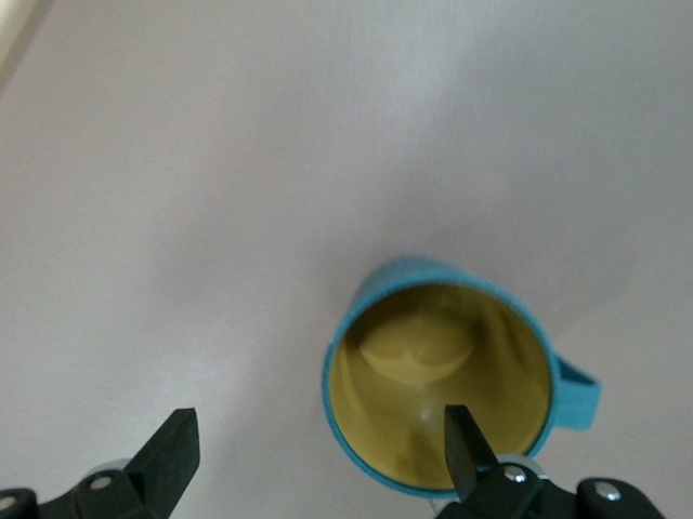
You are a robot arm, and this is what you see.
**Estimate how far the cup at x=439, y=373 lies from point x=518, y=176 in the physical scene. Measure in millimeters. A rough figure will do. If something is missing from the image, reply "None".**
~117 mm.

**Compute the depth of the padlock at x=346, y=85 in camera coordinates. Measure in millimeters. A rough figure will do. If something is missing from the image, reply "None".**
None

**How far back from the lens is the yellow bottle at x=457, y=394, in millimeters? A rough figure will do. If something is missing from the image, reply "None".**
None

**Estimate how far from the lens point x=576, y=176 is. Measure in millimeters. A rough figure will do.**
~228 mm.

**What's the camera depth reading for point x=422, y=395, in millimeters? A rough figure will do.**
~225 mm.

